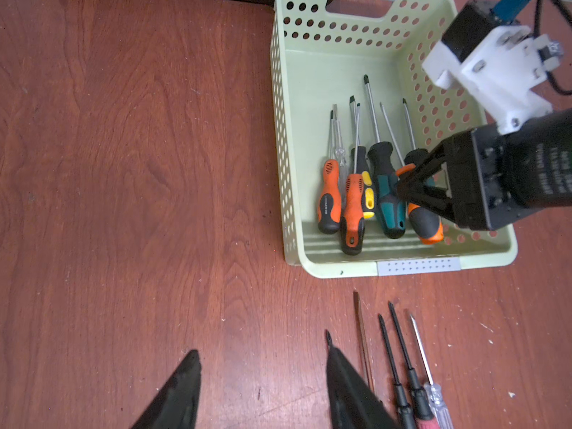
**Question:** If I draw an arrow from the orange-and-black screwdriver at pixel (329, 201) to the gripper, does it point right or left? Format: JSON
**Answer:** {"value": "left"}

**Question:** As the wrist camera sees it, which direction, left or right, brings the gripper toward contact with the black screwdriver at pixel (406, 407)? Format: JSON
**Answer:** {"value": "right"}

